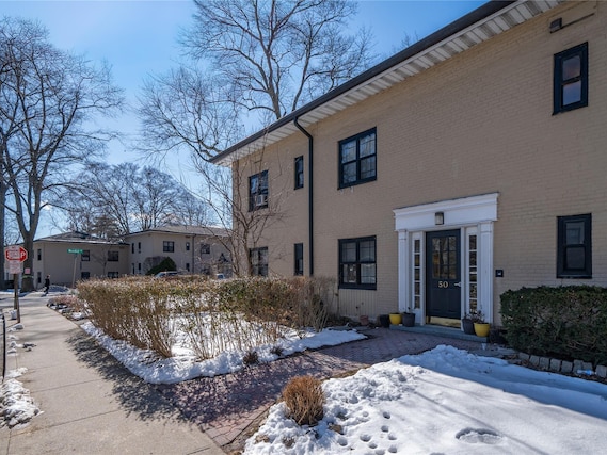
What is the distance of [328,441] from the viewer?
140 inches

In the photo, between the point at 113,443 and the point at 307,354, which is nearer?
the point at 113,443

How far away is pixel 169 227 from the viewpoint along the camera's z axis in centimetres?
3840

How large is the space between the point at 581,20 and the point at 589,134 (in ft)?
6.26

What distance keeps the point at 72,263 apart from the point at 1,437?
38280 mm

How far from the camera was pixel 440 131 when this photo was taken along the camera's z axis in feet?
28.5

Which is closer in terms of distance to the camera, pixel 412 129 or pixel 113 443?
pixel 113 443

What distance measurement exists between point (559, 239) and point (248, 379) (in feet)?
18.4

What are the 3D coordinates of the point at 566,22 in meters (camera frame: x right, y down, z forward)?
(4.43, -3.45, 6.75)

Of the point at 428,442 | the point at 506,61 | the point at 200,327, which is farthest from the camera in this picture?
the point at 506,61

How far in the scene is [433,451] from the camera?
3.31 m

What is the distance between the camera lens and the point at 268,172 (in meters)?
14.3

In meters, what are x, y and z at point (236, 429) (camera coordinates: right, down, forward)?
(-0.68, 2.05, 3.94)

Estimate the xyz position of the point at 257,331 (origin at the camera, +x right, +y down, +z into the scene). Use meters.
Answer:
(-0.82, 1.87, 6.95)

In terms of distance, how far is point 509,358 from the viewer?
238 inches

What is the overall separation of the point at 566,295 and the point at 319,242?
7186mm

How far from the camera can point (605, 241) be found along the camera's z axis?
623 cm

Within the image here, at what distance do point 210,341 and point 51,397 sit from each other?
2.33 meters

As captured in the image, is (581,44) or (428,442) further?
(581,44)

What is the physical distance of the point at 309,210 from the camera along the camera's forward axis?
12.2 meters

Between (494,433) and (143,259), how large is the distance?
36.6 meters

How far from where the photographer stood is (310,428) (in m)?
3.76

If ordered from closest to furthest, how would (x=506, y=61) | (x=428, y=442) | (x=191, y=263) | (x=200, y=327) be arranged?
1. (x=428, y=442)
2. (x=200, y=327)
3. (x=506, y=61)
4. (x=191, y=263)
